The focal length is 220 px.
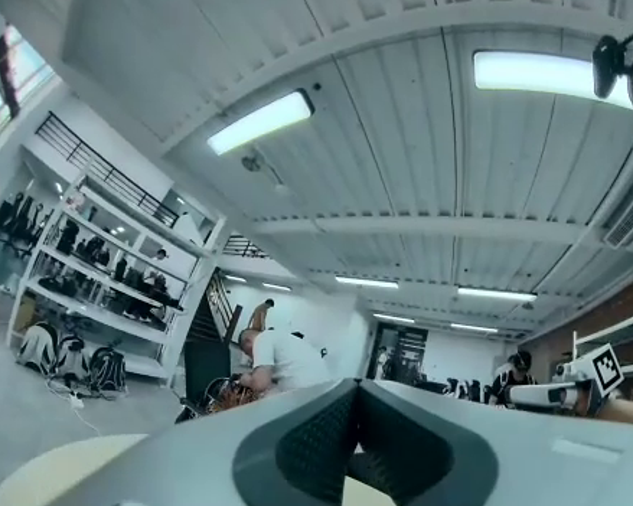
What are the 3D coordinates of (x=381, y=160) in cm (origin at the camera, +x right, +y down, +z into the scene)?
(59.4, -89.4, 194.5)

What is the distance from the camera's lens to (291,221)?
350.6cm

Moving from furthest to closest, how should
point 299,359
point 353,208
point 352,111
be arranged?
point 353,208 > point 352,111 > point 299,359

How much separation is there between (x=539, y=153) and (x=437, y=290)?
10.725ft

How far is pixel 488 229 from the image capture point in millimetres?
1884

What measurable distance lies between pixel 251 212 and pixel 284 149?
70.30 inches

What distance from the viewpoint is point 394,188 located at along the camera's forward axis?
2190mm

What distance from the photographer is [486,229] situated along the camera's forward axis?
6.209 feet

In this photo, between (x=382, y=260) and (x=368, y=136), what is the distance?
2.437 m

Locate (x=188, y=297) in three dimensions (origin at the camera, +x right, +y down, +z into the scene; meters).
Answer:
(-1.915, 0.627, 3.044)

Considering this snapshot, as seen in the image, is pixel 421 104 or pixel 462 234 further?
pixel 462 234

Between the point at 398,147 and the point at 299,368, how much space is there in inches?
74.07

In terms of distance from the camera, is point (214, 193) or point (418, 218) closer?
point (418, 218)

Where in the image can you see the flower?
(229,395)

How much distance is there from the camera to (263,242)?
4387 millimetres

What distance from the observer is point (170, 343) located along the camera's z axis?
2.807 meters

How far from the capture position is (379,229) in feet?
8.768

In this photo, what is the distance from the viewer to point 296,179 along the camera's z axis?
2.681 metres
